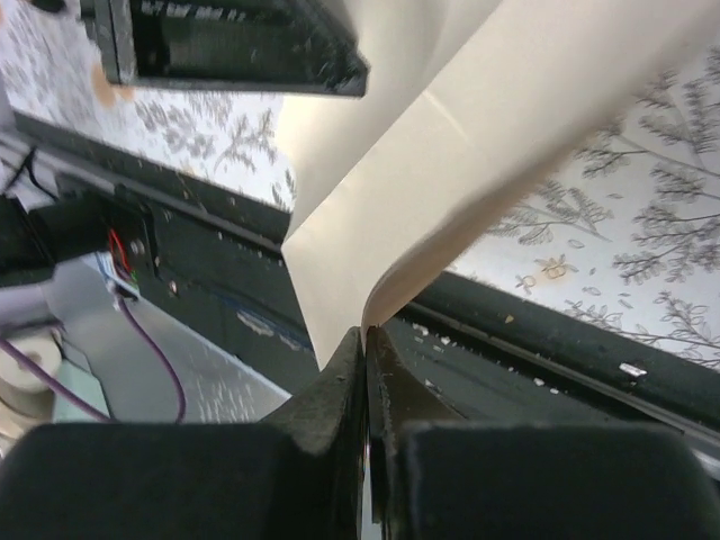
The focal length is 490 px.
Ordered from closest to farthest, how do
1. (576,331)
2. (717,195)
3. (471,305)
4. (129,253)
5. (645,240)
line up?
(717,195), (645,240), (576,331), (471,305), (129,253)

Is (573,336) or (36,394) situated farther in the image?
(36,394)

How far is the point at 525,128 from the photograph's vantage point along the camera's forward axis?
0.669 feet

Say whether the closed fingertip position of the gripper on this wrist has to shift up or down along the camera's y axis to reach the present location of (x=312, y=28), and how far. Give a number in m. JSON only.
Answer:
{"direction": "up", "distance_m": 0.103}

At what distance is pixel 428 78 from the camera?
22.7 centimetres

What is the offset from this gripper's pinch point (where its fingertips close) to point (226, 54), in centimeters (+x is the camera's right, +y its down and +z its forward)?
(-4.8, -9.3, 1.7)

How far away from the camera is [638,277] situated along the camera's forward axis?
0.675ft

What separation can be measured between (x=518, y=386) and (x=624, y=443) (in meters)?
0.247

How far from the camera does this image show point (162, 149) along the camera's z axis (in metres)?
0.416

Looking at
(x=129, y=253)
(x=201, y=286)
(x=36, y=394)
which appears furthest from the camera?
(x=36, y=394)

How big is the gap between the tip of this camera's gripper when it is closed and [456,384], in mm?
161

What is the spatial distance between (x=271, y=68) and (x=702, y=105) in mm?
155

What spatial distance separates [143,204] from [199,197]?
9.0 cm

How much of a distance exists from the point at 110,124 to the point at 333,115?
0.285 metres

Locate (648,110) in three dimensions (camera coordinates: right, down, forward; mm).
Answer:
(110, -61, 183)

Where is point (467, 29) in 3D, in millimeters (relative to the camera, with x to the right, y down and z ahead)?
(47, -104, 211)

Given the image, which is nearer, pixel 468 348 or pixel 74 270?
pixel 468 348

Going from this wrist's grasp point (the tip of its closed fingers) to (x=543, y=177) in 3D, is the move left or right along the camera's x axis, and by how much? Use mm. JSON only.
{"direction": "right", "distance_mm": 80}

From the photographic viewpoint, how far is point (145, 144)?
43.2 cm

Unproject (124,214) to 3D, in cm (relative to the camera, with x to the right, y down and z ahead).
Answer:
(-23.2, -5.5, 48.2)

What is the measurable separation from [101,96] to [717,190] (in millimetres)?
480

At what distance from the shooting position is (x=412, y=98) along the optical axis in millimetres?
233

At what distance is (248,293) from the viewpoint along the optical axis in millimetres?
406

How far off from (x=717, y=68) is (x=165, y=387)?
607 millimetres

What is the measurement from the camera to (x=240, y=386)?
46.8 centimetres

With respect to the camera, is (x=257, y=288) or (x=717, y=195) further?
(x=257, y=288)

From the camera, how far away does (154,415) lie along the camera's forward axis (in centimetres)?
66.4
